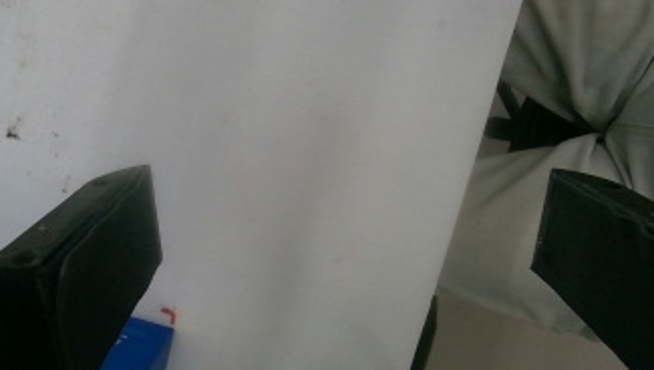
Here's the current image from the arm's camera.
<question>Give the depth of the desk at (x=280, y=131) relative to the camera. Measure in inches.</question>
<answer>About 9.6 in.</answer>
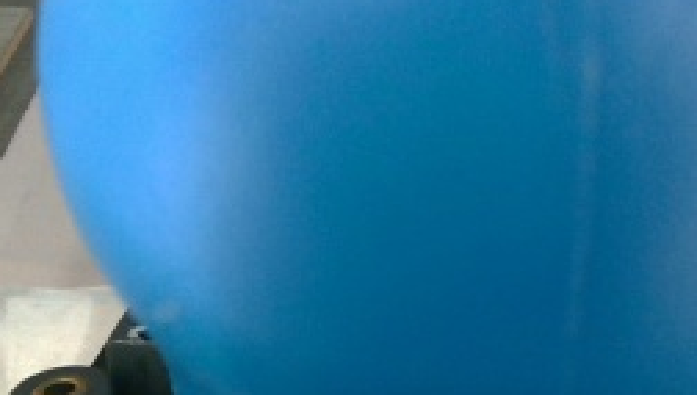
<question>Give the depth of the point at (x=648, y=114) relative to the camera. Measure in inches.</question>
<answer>About 1.8 in.</answer>
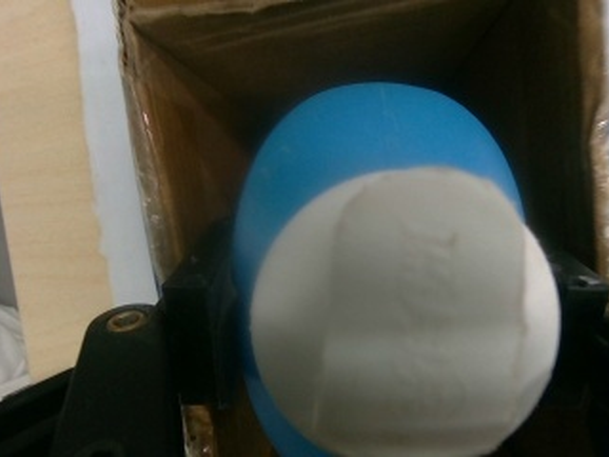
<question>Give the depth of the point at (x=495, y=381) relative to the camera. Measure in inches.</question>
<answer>About 2.3 in.</answer>
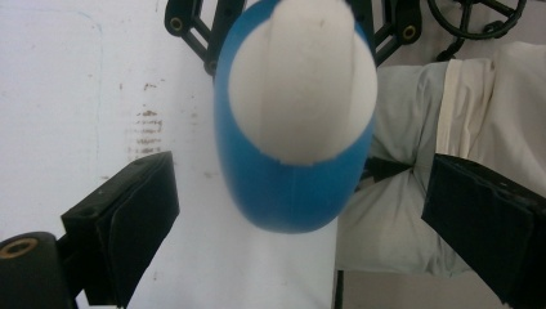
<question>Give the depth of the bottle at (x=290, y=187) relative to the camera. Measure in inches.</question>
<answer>About 2.8 in.</answer>
